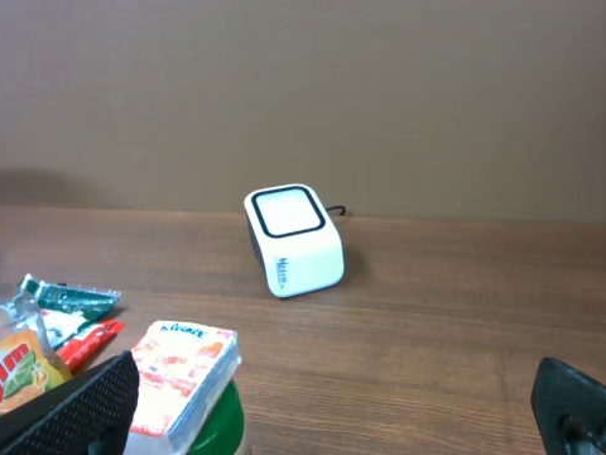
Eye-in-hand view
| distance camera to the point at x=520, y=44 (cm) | 48.0 |
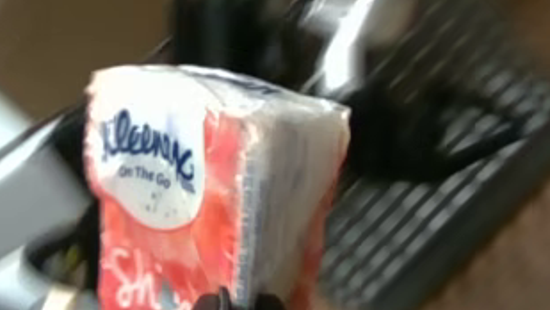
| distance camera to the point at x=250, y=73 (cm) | 35.9 |
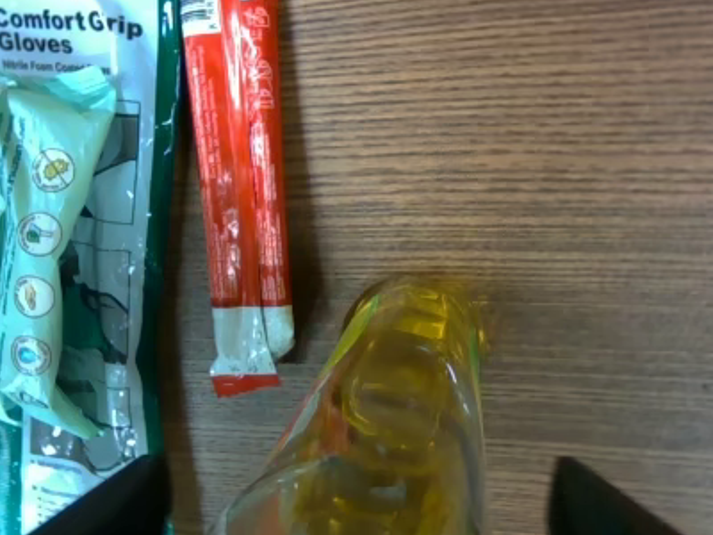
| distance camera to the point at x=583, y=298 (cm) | 18.0 |
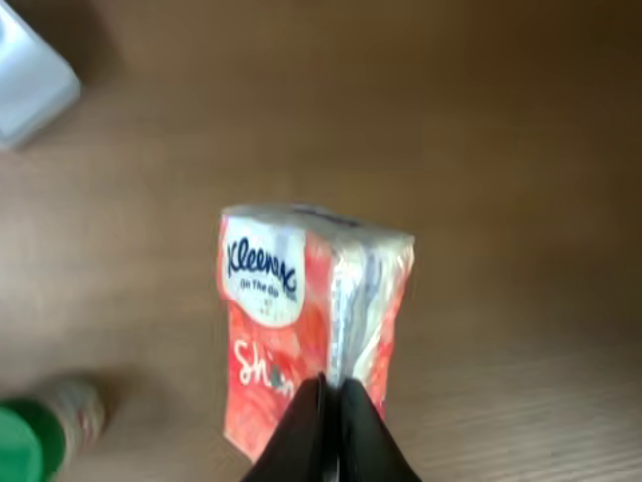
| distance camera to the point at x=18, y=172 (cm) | 34.5 |
